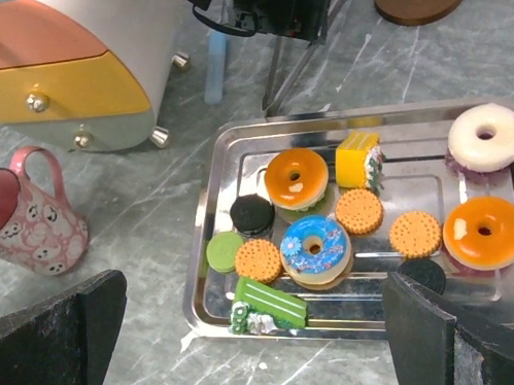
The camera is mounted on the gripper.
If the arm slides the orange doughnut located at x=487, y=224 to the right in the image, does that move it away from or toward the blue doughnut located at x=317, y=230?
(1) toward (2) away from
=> 2
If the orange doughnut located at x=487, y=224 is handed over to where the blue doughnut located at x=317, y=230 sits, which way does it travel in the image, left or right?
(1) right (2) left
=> 2
